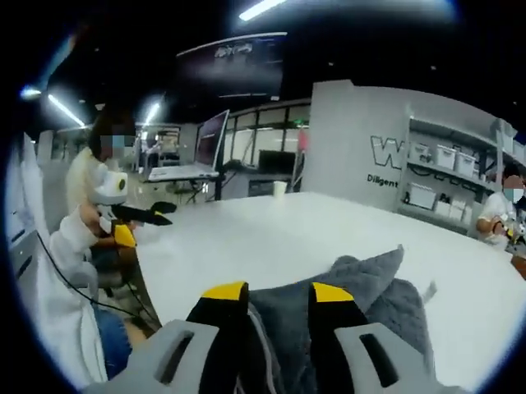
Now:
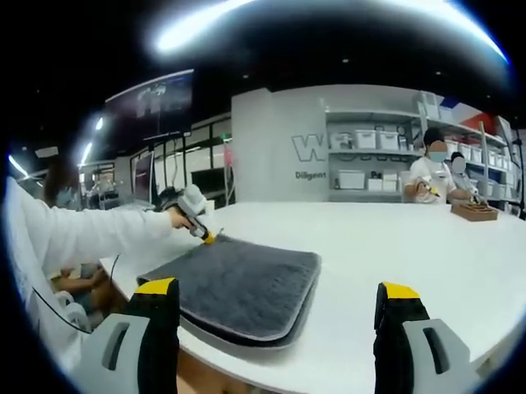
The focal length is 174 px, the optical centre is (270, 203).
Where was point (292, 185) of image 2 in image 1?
[361, 187]
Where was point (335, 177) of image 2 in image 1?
[406, 190]
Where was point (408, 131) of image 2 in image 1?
[483, 160]
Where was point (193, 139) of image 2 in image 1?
[267, 118]
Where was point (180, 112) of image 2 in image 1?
[267, 75]
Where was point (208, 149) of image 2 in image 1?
[281, 132]
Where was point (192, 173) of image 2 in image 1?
[261, 151]
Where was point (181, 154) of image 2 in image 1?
[252, 131]
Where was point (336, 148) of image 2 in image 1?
[414, 160]
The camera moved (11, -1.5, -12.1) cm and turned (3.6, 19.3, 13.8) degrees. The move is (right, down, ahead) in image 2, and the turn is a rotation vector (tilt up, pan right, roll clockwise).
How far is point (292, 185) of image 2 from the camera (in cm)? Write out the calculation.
In image 1: (361, 187)
Lens distortion: too large to triangulate
Estimated depth: about 307.6 cm
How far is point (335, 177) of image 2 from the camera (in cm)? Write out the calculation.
In image 1: (406, 190)
Lens distortion: too large to triangulate
Estimated depth: about 254.5 cm
